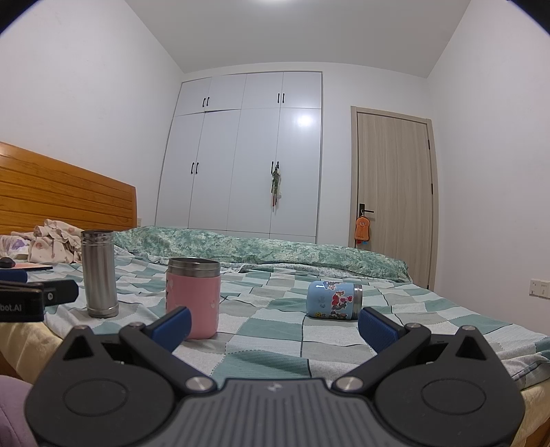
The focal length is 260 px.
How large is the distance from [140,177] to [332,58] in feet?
8.036

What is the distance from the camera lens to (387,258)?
121.8cm

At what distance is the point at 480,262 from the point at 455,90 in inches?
62.30

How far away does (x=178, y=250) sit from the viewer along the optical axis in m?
1.288

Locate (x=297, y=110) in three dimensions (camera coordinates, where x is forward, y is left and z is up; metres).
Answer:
(2.369, -0.192, 1.425)

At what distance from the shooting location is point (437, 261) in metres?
2.172

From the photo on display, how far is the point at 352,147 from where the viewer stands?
2.298m

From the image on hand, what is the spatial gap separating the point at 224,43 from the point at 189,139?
1.194 m

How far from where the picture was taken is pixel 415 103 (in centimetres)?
220.8

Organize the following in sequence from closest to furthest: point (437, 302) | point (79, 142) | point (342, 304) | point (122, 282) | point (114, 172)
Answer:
point (342, 304), point (437, 302), point (122, 282), point (79, 142), point (114, 172)

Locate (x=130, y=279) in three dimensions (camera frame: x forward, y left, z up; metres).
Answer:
(0.695, 0.456, -0.096)

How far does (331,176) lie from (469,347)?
2401 millimetres

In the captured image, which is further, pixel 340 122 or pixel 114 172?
pixel 340 122

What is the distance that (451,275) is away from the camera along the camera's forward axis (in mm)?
1889

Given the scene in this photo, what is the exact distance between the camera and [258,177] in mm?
2407

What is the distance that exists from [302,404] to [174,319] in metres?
0.081

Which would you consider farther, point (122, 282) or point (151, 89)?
point (151, 89)

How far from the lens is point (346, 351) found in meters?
0.316

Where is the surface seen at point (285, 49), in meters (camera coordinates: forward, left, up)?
(2.193, -0.072, 2.188)

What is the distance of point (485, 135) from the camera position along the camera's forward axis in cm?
130.3

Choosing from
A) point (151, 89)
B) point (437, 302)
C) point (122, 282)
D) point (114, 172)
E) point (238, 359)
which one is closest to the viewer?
point (238, 359)

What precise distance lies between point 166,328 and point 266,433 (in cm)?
7.7
